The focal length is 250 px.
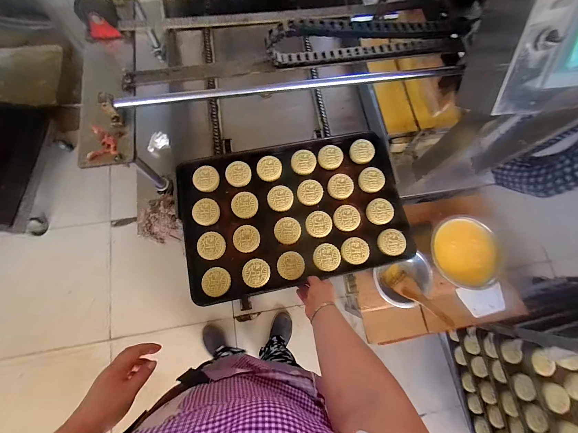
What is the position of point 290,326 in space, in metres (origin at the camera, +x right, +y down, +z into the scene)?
(0.006, 0.553, 1.231)

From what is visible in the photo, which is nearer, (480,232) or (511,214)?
(480,232)

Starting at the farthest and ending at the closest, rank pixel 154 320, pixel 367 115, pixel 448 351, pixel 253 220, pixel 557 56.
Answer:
1. pixel 154 320
2. pixel 448 351
3. pixel 367 115
4. pixel 253 220
5. pixel 557 56

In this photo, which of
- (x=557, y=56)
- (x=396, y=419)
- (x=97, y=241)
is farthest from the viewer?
(x=97, y=241)

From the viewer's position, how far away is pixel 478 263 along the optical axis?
79.8cm

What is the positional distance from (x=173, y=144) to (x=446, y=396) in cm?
159.5

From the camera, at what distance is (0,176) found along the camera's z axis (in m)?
1.114

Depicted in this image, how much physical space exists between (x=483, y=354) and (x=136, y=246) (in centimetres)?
166.5

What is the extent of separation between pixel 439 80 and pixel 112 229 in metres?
1.544

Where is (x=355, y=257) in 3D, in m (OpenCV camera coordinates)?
(0.175, 0.109, 0.642)

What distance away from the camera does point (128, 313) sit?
4.321ft

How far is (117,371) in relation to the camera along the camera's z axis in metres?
0.386

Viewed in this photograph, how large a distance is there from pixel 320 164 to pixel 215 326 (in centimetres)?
97.4

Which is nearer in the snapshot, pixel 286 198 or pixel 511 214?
pixel 286 198

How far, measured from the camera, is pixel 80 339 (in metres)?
1.241

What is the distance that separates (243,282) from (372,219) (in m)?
0.389

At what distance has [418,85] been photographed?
0.723 m

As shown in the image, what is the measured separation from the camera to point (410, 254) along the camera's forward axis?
65.4 centimetres

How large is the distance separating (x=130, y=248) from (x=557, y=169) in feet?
6.351

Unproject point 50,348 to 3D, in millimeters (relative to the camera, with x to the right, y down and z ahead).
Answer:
(-1180, 652, 1212)

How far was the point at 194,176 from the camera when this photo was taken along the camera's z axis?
0.677 meters

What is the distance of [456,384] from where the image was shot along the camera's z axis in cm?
112.3

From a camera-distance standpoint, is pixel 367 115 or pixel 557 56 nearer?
pixel 557 56
